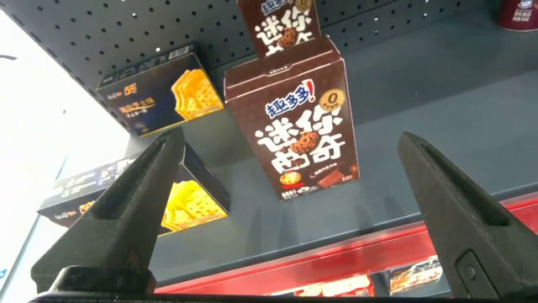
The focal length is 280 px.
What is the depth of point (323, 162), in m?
0.269
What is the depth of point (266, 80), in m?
0.202
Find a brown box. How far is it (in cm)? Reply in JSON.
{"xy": [287, 88], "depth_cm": 20.0}
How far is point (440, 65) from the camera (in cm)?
37.7
